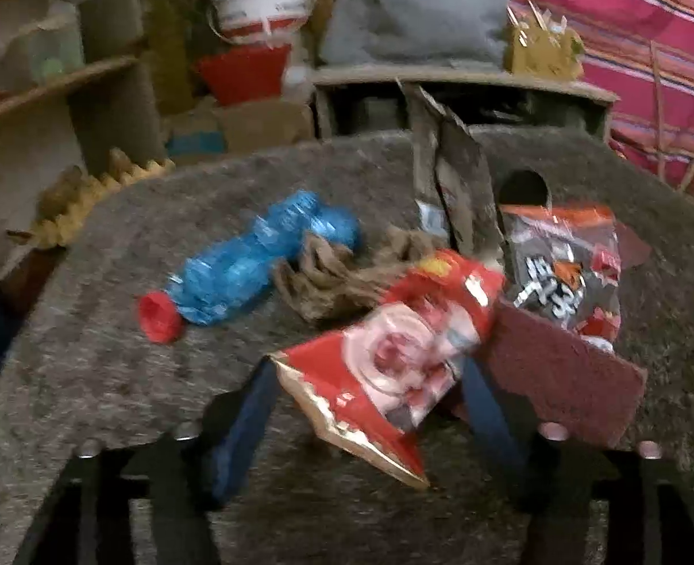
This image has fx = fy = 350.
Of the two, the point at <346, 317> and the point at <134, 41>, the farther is the point at <134, 41>.
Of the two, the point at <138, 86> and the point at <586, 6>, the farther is the point at <586, 6>.
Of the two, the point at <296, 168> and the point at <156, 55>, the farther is the point at <156, 55>.
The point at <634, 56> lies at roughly 786 mm from the camera.
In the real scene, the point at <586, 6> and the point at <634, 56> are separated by 296 mm, point to point.
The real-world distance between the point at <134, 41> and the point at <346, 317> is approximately 734 mm.
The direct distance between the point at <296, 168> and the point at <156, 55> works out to 642 mm.
